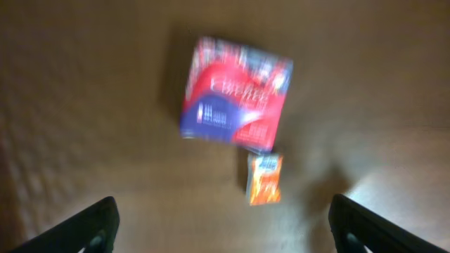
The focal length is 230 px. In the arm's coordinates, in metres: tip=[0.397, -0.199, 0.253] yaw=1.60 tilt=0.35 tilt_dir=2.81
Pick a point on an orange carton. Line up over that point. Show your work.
Orange carton: at (264, 164)
Spot straight below the gripper: (205, 132)
Offset right in the picture ≈ 0.088 m
Offset up in the picture ≈ -0.053 m
Picture right, in the arm's axes = (cos(yaw), sin(yaw)) = (cos(1.60), sin(1.60)) = (-0.029, 1.000)
Picture up, in the arm's axes = (-sin(yaw), cos(yaw)) = (-1.000, -0.029)
Move = offset right × picture right + offset up × picture up = 0.088 × (-0.029, 1.000) + (-0.053) × (-1.000, -0.029) = (0.050, 0.090) m
Target = tip + move = (0.397, -0.199) + (0.050, 0.090) = (0.447, -0.109) m
Length of the move = √(0.050² + 0.090²) = 0.103 m
Lined up already (within 0.02 m)? 0.103 ≥ 0.02, so no
